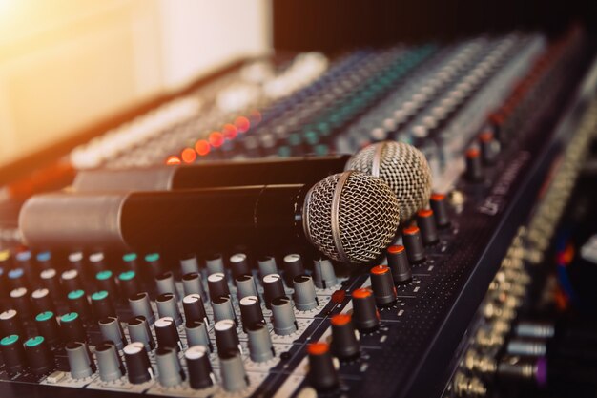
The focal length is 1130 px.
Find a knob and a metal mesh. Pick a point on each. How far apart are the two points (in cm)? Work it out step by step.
Knob: pixel (321, 367), depth: about 50.4 cm
Metal mesh: pixel (353, 218), depth: about 56.9 cm
Difference in the image plane: about 6.8 cm
Depth difference = 56.9 - 50.4 = 6.5 cm
Distance = sqrt(difference in the image plane^2 + depth difference^2) = sqrt(6.8^2 + 6.5^2) = 9.4 cm
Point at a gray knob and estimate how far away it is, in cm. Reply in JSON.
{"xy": [283, 316], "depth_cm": 55.2}
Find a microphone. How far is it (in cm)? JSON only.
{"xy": [222, 217], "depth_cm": 60.6}
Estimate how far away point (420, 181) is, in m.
0.64
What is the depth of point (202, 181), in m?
0.67
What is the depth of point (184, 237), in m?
0.62
